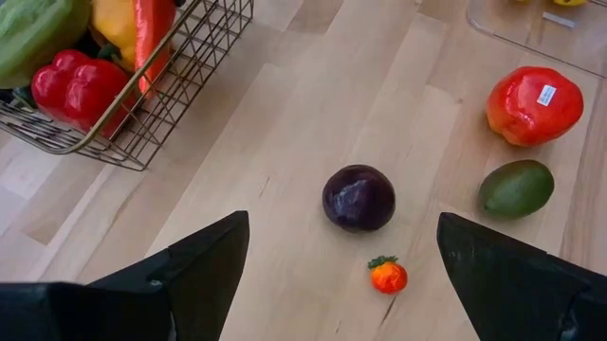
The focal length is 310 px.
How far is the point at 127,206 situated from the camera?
1.072ft

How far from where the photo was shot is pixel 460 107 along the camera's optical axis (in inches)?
14.71

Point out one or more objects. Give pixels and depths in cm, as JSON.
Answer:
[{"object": "purple fruit", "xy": [359, 196], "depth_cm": 28.2}]

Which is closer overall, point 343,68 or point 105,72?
point 105,72

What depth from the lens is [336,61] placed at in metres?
0.389

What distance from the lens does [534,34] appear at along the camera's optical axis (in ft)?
1.347

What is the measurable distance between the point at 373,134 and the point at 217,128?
0.181 meters

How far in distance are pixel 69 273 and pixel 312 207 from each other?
0.838 feet

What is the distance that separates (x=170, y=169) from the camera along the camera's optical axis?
341 millimetres

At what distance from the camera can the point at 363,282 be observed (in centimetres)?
31.0

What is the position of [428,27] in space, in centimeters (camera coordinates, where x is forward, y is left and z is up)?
(40.9, -16.4, 19.6)

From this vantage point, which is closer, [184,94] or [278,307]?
[278,307]

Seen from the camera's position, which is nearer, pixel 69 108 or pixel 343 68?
pixel 69 108

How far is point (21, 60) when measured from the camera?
0.887 feet

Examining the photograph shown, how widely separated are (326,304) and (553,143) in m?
0.326

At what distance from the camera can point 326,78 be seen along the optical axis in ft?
1.251

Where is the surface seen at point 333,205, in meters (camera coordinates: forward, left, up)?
(0.294, -0.026, -0.030)

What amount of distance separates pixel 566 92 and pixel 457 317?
0.334 metres
